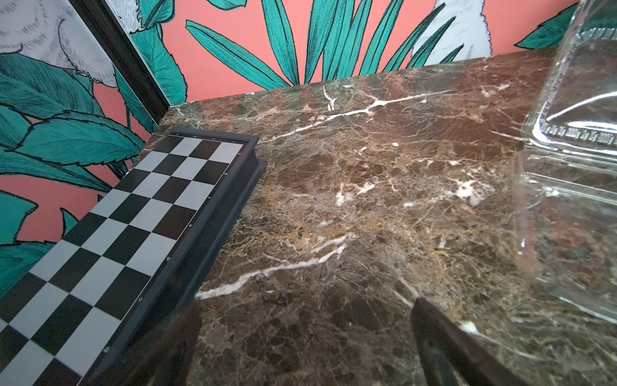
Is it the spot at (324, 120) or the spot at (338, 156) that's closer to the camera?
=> spot at (338, 156)
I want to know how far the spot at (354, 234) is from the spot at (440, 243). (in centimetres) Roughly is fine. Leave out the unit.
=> 7
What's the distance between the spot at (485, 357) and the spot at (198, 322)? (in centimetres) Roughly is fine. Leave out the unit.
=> 11
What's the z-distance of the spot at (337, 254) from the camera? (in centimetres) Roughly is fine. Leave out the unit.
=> 18
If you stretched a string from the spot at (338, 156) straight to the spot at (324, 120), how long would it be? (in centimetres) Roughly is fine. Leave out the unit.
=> 7
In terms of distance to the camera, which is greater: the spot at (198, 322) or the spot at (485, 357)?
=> spot at (198, 322)
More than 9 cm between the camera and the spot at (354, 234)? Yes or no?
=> Yes.
